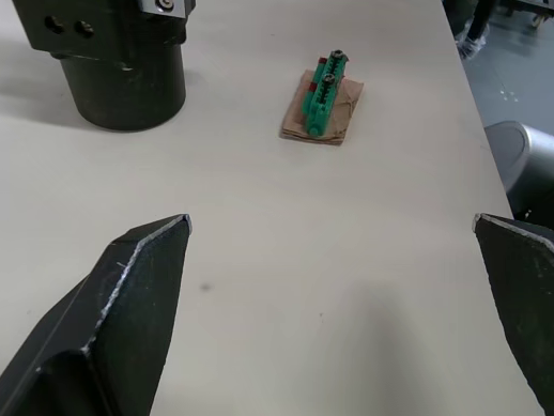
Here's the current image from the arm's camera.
nearer of the spot at pixel (181, 412) and the spot at pixel (256, 48): the spot at pixel (181, 412)
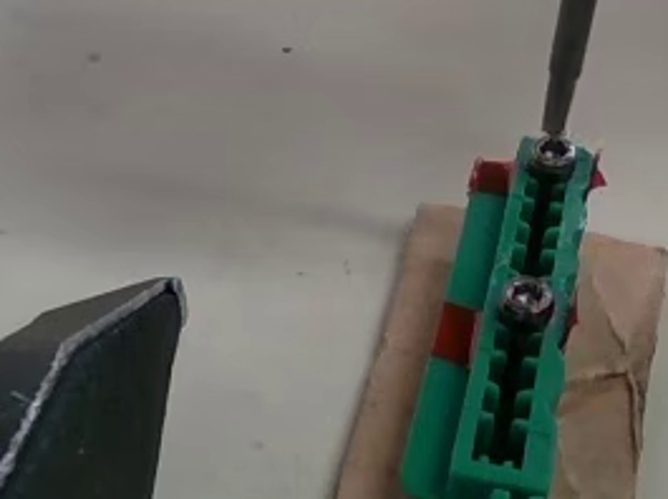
nearer of the spot at pixel (301, 46) and the spot at pixel (510, 464): the spot at pixel (510, 464)
